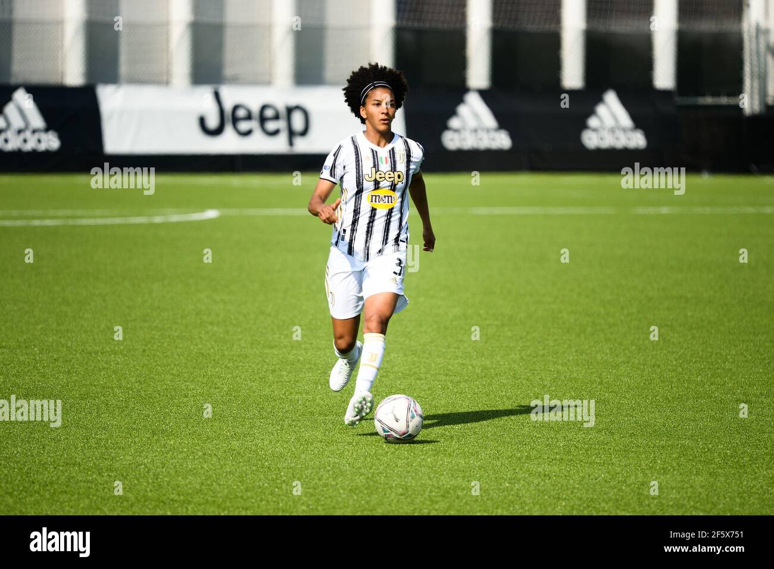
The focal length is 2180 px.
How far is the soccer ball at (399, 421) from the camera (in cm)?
1206.2
